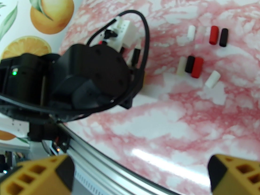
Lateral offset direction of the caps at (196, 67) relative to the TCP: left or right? Right, I think.
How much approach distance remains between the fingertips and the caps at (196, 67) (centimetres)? Approx. 20.2 cm.
